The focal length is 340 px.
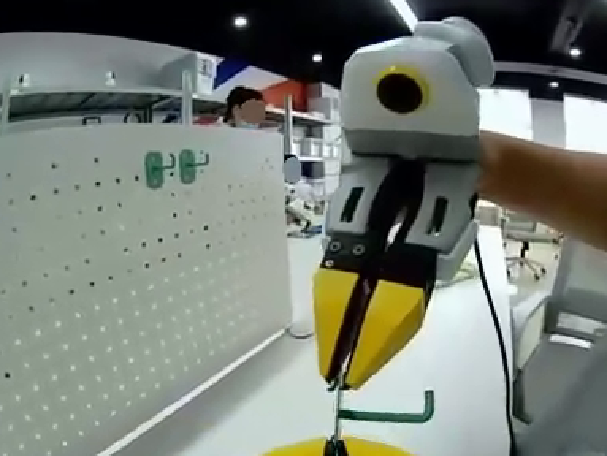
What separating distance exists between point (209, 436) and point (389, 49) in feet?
1.385

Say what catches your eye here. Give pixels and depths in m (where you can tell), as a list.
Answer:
- thin green metal hook (397, 417)
- white perforated pegboard (53, 306): 0.263 m

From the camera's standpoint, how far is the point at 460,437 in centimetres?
30.2

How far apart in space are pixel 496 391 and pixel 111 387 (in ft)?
1.667

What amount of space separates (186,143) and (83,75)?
278.6 centimetres

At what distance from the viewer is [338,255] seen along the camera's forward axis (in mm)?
155

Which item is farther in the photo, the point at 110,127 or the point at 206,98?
the point at 206,98

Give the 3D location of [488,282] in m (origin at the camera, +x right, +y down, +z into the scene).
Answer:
(0.516, 0.139, 0.824)

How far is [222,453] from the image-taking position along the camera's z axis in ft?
1.020

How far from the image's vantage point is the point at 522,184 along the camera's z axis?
220 millimetres

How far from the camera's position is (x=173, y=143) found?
1.289 feet

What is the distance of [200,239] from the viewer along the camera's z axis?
44.1 centimetres

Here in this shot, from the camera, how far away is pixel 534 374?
735 mm

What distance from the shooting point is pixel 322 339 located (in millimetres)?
131

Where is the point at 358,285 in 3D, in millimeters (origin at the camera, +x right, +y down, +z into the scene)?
(24, 25, 142)

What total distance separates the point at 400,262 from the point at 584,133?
5990 mm

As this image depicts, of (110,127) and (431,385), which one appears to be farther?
(431,385)

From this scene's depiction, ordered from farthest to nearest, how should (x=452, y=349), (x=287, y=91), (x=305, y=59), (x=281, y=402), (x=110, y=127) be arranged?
(x=287, y=91) → (x=305, y=59) → (x=452, y=349) → (x=281, y=402) → (x=110, y=127)
